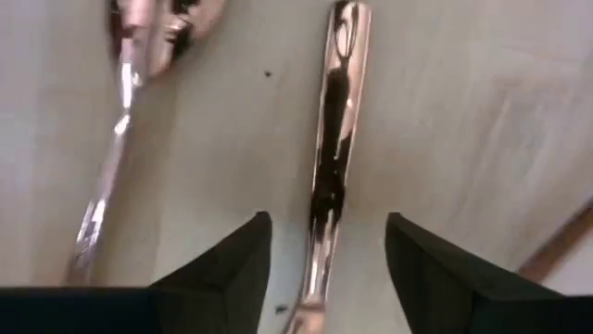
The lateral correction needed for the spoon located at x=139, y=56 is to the left.
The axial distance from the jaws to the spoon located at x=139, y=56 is 1.1 cm.
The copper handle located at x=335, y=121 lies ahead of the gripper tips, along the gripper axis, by 1.0 cm.
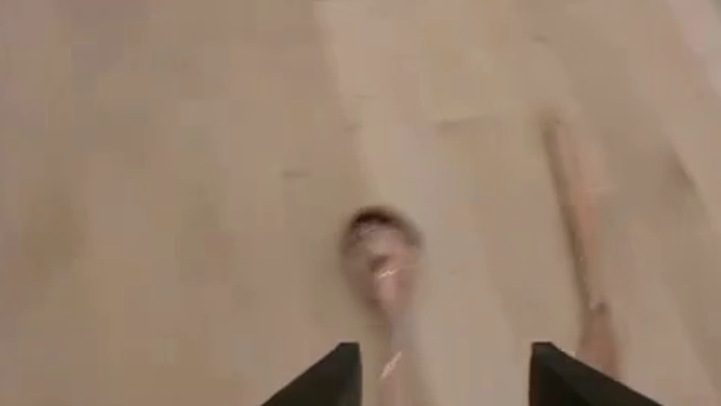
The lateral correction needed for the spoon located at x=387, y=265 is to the left.
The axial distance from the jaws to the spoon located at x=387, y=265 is 15.4 cm.
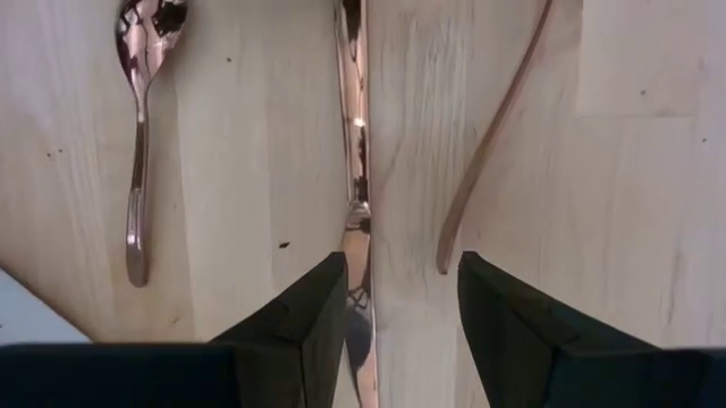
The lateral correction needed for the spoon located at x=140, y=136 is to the left.
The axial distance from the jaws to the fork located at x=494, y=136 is 7.2 cm.
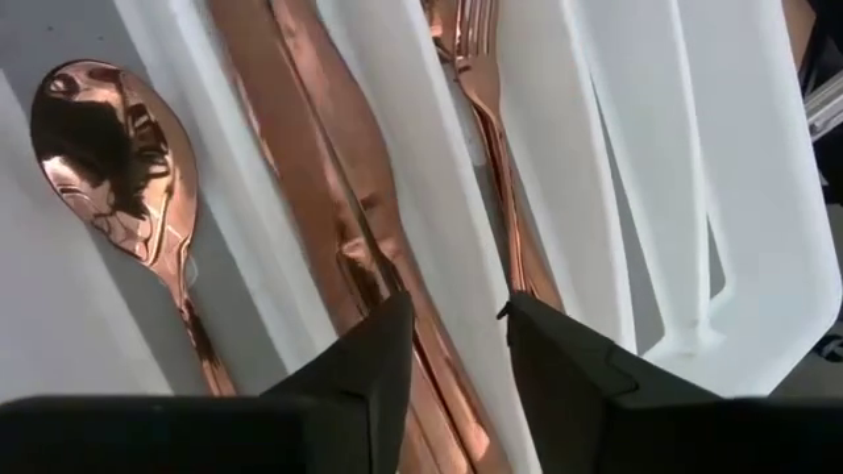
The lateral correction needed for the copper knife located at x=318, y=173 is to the left.
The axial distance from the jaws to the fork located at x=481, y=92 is 8.0 cm.
